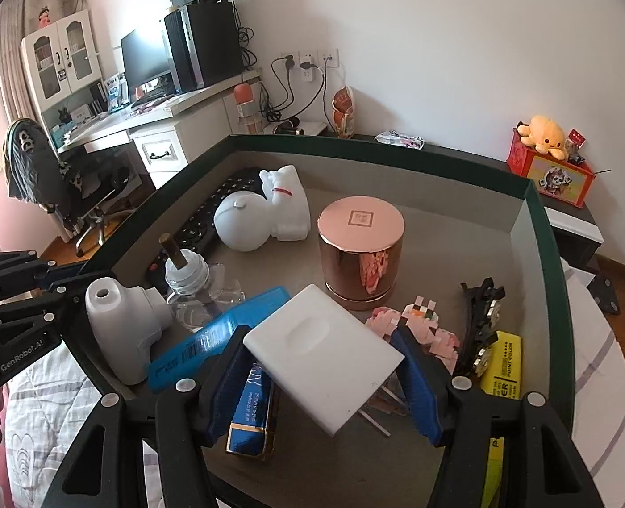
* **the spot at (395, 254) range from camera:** 5.4 inches.
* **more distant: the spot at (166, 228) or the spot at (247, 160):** The spot at (247, 160).
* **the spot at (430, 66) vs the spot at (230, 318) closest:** The spot at (230, 318).
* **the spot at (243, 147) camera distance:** 10.0 inches.
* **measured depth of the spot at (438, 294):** 6.4 inches.
